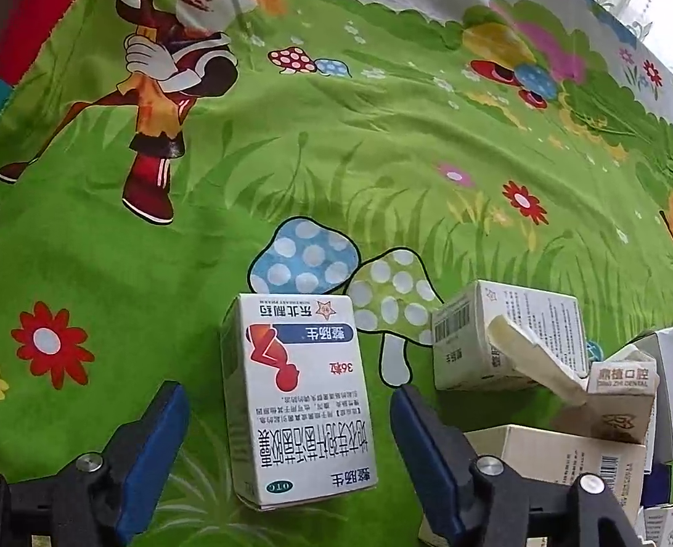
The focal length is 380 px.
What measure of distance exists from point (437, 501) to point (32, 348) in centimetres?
14.5

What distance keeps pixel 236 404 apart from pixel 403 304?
96 millimetres

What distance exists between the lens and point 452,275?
19.8 cm

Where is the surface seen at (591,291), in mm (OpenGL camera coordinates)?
(185, -11, -228)

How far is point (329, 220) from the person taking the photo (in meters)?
0.191

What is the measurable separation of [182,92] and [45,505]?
223mm

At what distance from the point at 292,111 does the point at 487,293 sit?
16.1cm

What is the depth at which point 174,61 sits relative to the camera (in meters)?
0.205

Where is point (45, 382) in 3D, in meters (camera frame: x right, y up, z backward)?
(-0.107, -0.040, -0.107)

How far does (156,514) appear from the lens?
107 mm

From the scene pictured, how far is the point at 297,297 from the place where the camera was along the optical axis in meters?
0.126

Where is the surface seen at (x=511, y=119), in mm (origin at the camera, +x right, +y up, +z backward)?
(163, 139, -301)

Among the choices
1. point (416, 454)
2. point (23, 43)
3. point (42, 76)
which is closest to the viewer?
point (416, 454)

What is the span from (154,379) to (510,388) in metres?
0.161

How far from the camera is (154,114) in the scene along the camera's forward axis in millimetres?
168

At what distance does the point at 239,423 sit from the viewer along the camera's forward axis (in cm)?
11.3

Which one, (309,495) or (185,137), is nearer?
(309,495)

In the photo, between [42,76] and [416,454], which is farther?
[42,76]

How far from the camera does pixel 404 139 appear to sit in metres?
0.242

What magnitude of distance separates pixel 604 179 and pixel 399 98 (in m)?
0.234

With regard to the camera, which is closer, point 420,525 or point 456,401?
point 420,525

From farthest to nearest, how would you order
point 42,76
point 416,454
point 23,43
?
point 42,76
point 23,43
point 416,454

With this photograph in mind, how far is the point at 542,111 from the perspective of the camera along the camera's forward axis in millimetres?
328
